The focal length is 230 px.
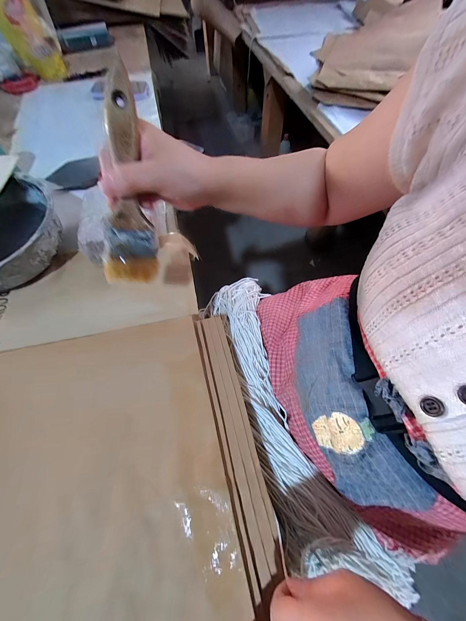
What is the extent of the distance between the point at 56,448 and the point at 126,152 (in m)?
0.306

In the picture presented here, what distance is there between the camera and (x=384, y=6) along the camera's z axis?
39.60 inches

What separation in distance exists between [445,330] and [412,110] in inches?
6.41

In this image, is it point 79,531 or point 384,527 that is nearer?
point 79,531

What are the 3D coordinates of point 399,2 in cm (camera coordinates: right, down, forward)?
(71.4, -132.5, 97.9)

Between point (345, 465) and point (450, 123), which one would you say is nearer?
point (450, 123)

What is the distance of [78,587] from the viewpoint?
0.195 meters

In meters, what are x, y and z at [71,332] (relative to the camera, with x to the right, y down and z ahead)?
(-0.247, 0.033, 0.348)

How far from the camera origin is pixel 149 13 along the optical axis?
940 millimetres

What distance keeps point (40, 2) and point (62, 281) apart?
998 mm

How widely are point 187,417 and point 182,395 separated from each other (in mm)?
27

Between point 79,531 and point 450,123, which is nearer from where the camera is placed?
point 450,123

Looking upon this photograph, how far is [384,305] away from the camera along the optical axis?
18.0 cm

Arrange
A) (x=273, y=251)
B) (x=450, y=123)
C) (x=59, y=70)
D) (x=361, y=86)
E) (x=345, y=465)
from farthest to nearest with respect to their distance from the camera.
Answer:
(x=273, y=251)
(x=361, y=86)
(x=59, y=70)
(x=345, y=465)
(x=450, y=123)

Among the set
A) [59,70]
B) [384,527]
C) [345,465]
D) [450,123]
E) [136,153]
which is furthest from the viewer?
[59,70]

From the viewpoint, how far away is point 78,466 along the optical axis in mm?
238

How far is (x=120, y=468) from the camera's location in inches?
9.50

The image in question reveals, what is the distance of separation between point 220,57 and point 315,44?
1.085m

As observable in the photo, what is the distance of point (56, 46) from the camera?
2.570 ft

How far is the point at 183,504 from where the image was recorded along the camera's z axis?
231 millimetres

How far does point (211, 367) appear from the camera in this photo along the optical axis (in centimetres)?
31.1

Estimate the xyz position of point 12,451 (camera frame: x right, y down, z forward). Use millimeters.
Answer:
(-234, 149, 242)

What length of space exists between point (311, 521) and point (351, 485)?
10.0 centimetres
